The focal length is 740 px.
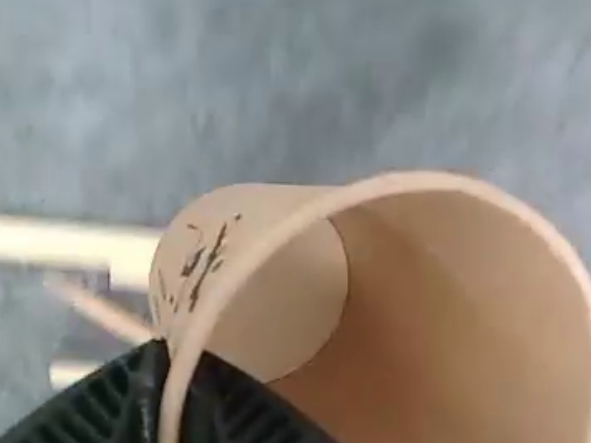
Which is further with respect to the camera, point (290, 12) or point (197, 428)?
point (290, 12)

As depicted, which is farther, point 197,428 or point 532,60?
point 532,60

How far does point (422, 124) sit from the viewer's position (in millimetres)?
274

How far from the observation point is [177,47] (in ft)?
0.847

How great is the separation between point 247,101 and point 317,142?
0.094 feet

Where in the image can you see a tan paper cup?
(396, 364)

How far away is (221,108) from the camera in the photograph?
0.261 meters

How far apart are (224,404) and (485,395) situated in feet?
0.241

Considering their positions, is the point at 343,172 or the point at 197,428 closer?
the point at 197,428

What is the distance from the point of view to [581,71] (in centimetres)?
28.3

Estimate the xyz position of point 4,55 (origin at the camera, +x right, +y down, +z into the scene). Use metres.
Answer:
(-0.099, -0.057, 0.249)

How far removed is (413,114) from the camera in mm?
273

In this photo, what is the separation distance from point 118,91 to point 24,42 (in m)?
0.036

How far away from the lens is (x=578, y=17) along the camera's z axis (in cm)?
28.2

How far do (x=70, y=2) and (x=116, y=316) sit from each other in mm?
109

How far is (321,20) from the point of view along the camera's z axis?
266mm

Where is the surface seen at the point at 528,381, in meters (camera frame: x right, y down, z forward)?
(0.047, 0.033, 0.157)

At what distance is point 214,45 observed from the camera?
0.260 meters
